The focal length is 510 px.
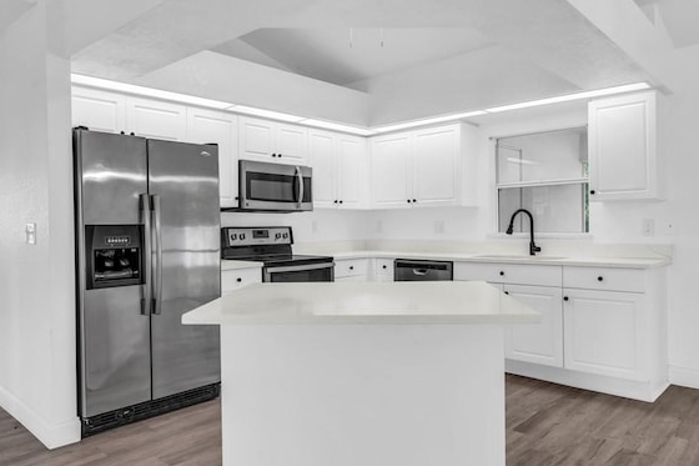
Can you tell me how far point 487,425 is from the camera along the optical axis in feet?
5.89

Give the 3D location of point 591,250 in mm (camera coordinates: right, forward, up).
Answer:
(1947, 4118, -141)

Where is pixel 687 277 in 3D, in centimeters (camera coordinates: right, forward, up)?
(245, 370, -33)

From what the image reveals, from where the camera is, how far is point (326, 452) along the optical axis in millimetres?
1812

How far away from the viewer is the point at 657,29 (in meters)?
3.33

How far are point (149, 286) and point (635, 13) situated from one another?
331 centimetres

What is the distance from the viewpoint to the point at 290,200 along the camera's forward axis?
4.45 m

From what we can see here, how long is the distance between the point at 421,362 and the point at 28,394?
260 centimetres

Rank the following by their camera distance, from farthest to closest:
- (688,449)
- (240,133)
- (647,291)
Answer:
(240,133) > (647,291) > (688,449)

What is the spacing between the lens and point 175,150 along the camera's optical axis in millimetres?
3342

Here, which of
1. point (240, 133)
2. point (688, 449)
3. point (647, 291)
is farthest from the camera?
point (240, 133)

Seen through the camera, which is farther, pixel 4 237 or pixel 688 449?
pixel 4 237

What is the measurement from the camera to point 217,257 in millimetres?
3573

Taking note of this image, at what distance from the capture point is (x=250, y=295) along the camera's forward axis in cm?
205

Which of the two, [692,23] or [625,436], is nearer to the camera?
[625,436]

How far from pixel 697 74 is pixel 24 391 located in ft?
16.4

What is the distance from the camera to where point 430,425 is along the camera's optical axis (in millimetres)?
1786

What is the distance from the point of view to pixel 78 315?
2.95m

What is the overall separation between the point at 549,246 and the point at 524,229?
34cm

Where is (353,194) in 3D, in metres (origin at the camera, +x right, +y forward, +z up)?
(0.05, 5.22, 0.39)

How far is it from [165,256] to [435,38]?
2763 mm

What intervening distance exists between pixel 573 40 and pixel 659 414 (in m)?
2.32

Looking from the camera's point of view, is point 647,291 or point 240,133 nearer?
point 647,291
